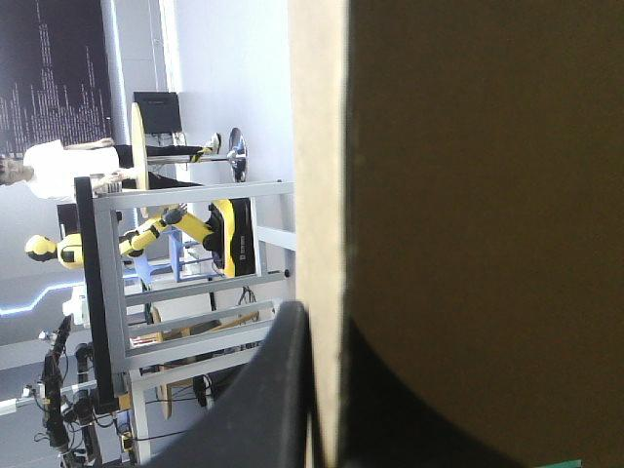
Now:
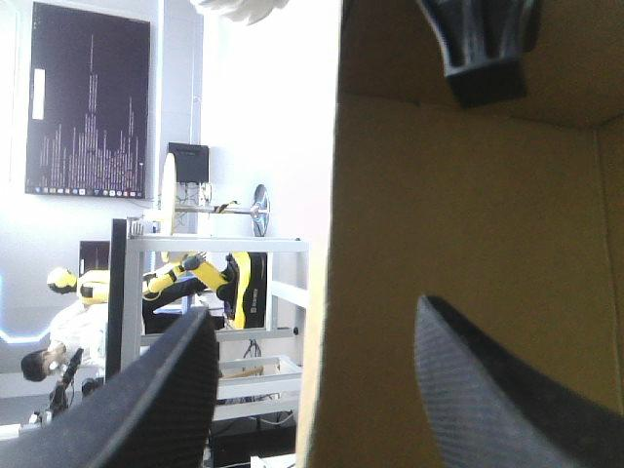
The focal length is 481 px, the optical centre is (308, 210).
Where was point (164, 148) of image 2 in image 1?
[130, 98]
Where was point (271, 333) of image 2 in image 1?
[263, 278]
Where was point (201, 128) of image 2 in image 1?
[166, 73]
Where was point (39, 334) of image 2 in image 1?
[32, 303]
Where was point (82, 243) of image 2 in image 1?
[59, 207]
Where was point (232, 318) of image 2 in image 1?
[222, 267]
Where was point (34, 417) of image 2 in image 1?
[27, 390]
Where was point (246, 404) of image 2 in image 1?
[246, 350]
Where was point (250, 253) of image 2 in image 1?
[232, 200]
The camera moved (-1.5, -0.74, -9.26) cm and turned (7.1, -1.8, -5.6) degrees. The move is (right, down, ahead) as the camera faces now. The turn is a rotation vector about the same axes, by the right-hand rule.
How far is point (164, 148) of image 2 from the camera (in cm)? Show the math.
In image 1: (130, 98)
Lens distortion: small
With the camera's turn undone = (130, 98) rotated by (-7.1, 1.8, 5.6) degrees = (159, 145)
Parallax in x = 159 − 164 = -5 px, too small to triangulate
Depth by eye ≈ 522.0 cm
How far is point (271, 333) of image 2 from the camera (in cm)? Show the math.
In image 1: (263, 278)
Lens distortion: small
With the camera's turn undone = (263, 278) rotated by (-7.1, 1.8, 5.6) degrees = (268, 336)
Parallax in x = 268 − 271 = -3 px, too small to triangulate
Depth by eye ≈ 287.7 cm
